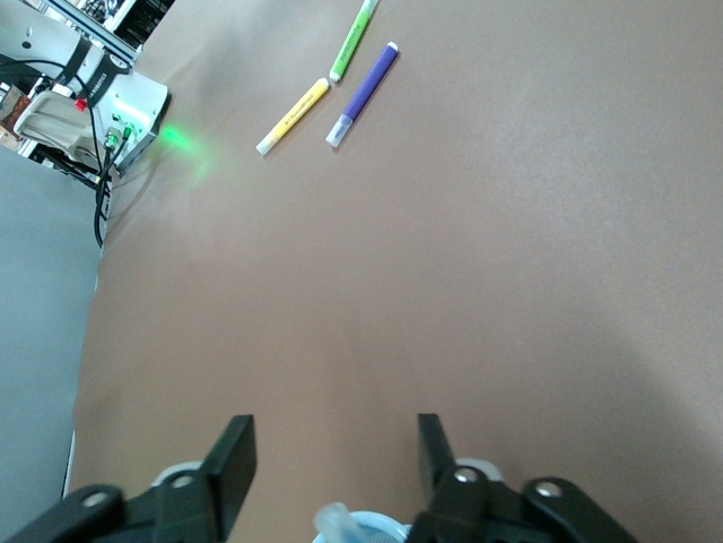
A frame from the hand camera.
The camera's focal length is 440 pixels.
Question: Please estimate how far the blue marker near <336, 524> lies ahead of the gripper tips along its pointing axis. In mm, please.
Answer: 10 millimeters.

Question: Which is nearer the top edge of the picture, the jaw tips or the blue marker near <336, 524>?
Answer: The jaw tips.

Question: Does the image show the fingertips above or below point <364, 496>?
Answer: Above.

